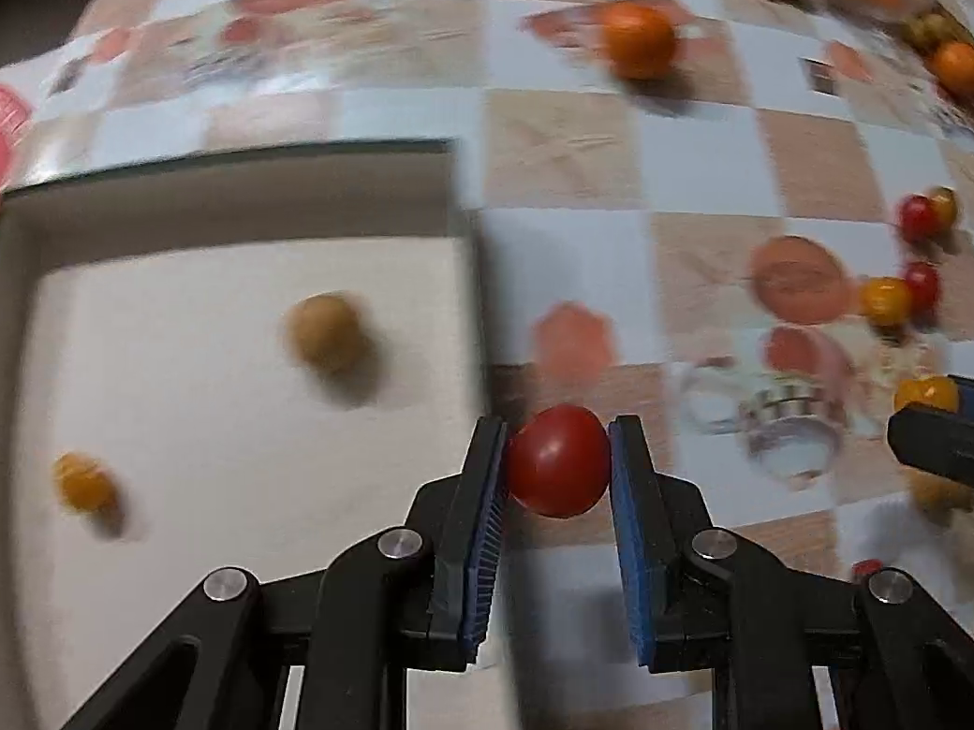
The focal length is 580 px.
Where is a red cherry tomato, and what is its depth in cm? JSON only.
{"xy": [561, 454], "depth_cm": 11.0}
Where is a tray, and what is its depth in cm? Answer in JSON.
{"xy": [124, 331], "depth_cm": 17.8}
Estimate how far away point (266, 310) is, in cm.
19.2
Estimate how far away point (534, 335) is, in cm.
20.8
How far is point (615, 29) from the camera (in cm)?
24.0
